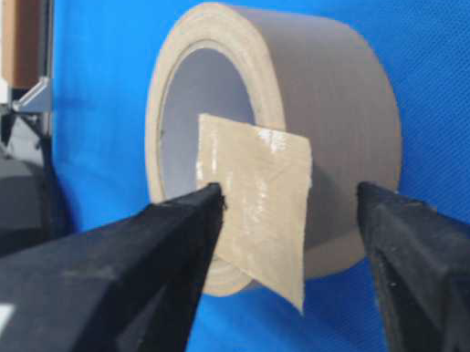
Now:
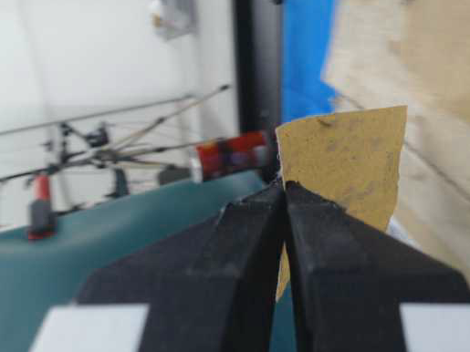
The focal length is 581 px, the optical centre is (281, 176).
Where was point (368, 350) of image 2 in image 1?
on the gripper
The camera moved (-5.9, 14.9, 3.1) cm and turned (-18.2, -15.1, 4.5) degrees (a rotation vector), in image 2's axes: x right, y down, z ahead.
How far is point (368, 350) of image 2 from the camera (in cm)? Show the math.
In image 1: it moves with the camera, so can't triangulate
Depth ≈ 6.3 cm
